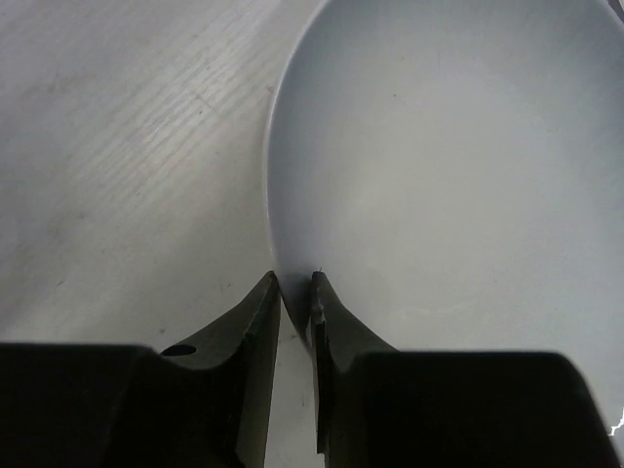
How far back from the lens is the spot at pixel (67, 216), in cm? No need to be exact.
15 centimeters

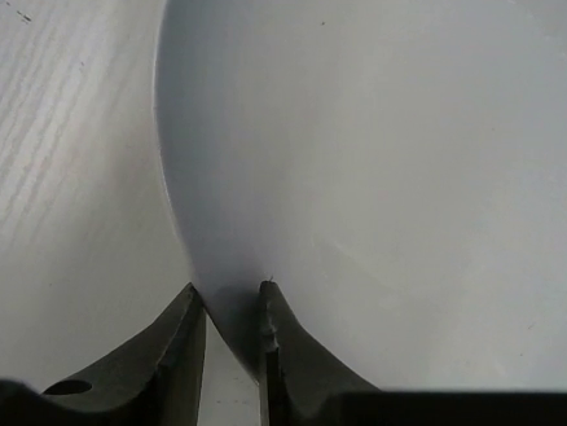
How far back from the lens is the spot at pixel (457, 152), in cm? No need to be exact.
18 centimeters

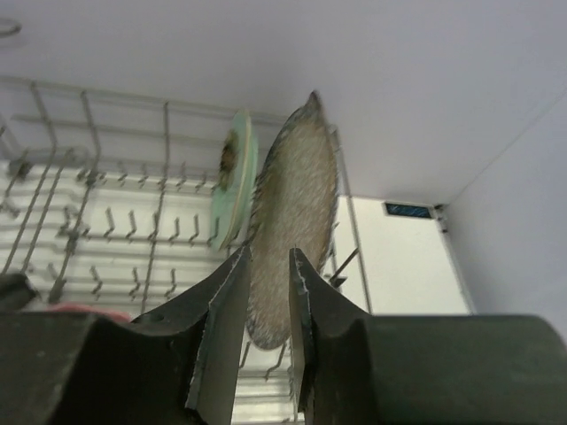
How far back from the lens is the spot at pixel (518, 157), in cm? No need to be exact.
59 centimeters

